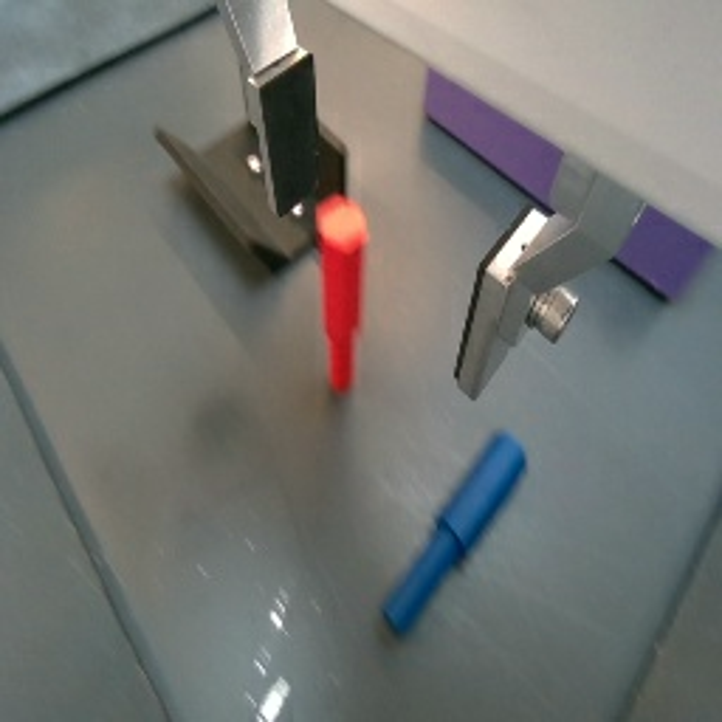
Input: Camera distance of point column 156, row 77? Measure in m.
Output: 0.415 m
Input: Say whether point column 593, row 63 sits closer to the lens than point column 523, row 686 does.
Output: yes
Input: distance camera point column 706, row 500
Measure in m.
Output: 0.251 m
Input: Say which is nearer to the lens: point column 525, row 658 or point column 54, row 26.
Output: point column 525, row 658
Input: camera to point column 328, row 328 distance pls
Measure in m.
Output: 0.234 m
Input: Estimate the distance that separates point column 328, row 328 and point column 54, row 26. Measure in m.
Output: 0.370 m
